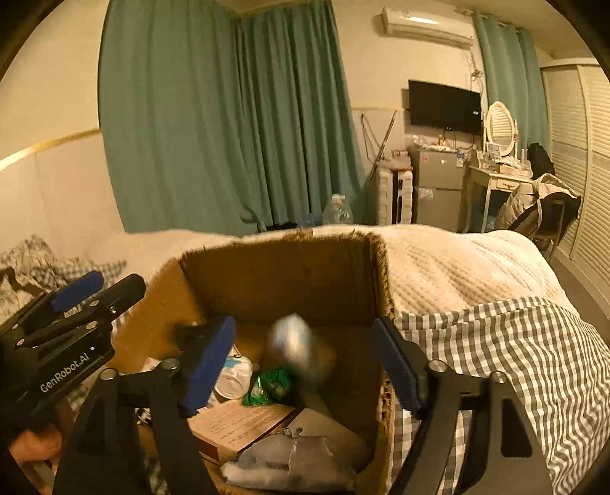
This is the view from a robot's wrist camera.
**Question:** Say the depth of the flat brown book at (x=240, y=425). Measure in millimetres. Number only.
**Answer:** 167

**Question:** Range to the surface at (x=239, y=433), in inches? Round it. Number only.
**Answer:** 6

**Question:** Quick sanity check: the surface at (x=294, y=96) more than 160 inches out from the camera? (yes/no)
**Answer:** no

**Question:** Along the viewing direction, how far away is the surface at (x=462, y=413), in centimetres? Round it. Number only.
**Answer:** 16

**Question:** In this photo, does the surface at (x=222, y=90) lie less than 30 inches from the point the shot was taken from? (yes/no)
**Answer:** no

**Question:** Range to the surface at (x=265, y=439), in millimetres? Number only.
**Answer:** 112

